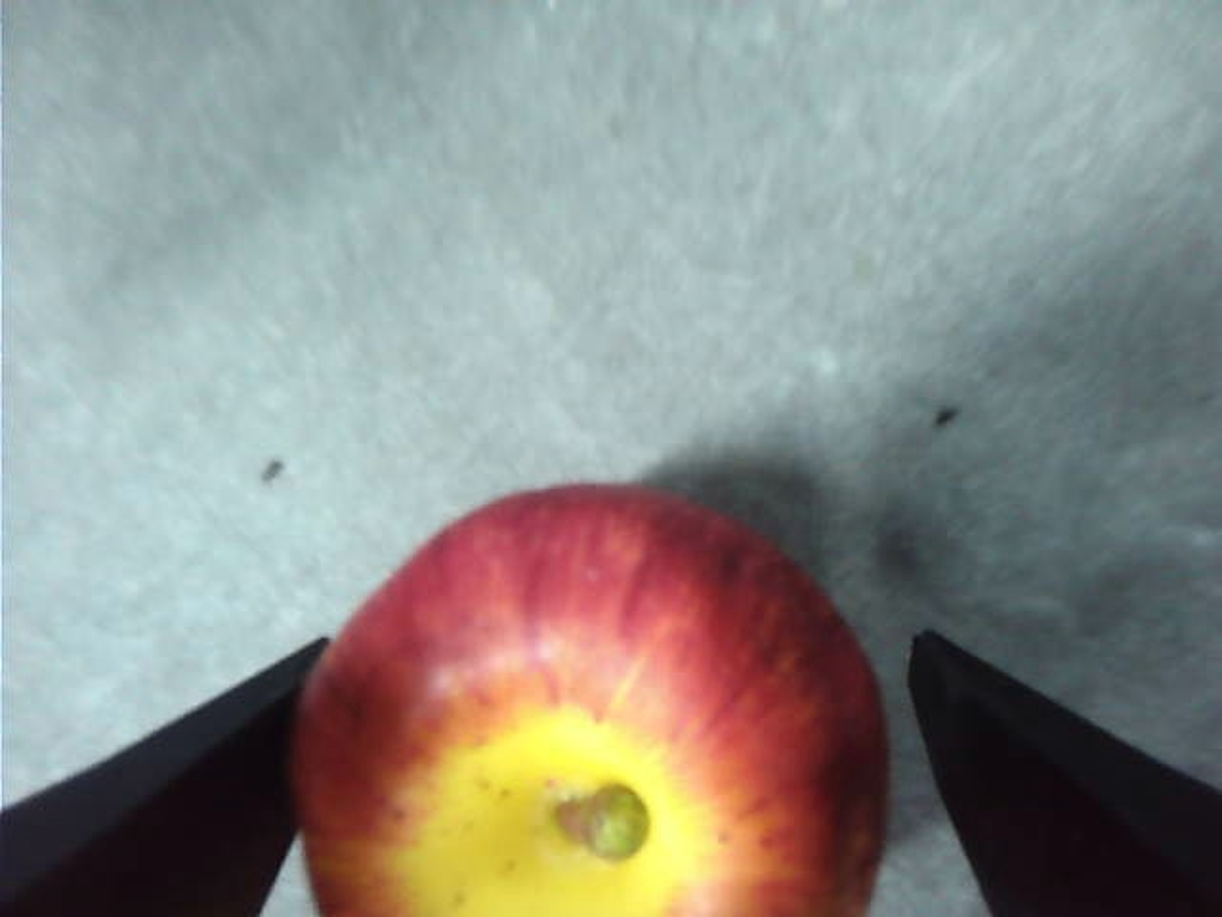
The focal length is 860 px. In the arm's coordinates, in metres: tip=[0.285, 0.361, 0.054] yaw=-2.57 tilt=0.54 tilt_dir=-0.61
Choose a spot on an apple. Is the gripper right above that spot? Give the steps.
Apple: pixel (594, 709)
Spot straight below the gripper: (633, 662)
Offset right in the picture ≈ 0.005 m (measured parallel to the ground, though from here the point appears left of the landing spot)
Offset up in the picture ≈ 0.000 m
Picture right, in the arm's axes = (cos(yaw), sin(yaw)) = (cos(-2.57), sin(-2.57)) = (-0.841, -0.541)
Picture up, in the arm's axes = (-sin(yaw), cos(yaw)) = (0.541, -0.841)
Move = offset right × picture right + offset up × picture up = 0.005 × (-0.841, -0.541) + 0.000 × (0.541, -0.841) = (-0.004, -0.003) m
New position = tip + move = (0.285, 0.361) + (-0.004, -0.003) = (0.281, 0.358) m
Distance to move = √((-0.004)² + (-0.003)²) = 0.005 m
Lined up (within 0.02 m)? 0.005 < 0.02, so yes
